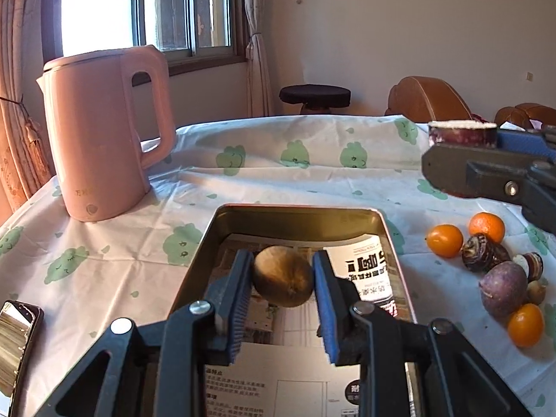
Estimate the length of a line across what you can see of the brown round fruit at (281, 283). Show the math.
Real size ≈ 2.5 cm
Edge pixels: (278, 305), (288, 247)
Size in pixels = √((288 − 278)² + (305 − 247)²) = 59 px
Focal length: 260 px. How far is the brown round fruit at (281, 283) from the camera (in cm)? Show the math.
Distance = focal length × real size / size in pixels = 260 × 2.5 / 59 = 11.0 cm
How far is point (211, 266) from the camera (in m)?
0.221
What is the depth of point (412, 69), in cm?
208.3
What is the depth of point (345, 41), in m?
2.141
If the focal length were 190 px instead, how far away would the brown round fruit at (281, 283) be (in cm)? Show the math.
Distance = focal length × real size / size in pixels = 190 × 2.5 / 59 = 8.1 cm
